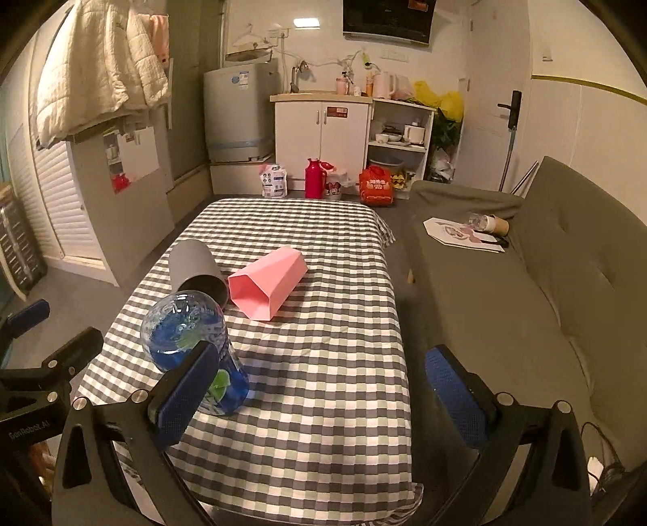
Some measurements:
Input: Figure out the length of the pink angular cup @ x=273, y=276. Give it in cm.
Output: 10.7 centimeters
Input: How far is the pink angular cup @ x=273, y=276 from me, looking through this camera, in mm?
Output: 280 millimeters
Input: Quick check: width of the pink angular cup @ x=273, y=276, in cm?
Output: 6.0 centimeters
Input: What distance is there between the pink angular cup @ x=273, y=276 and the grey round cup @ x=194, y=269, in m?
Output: 0.096 meters
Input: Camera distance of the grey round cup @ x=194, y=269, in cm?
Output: 26.4 centimeters
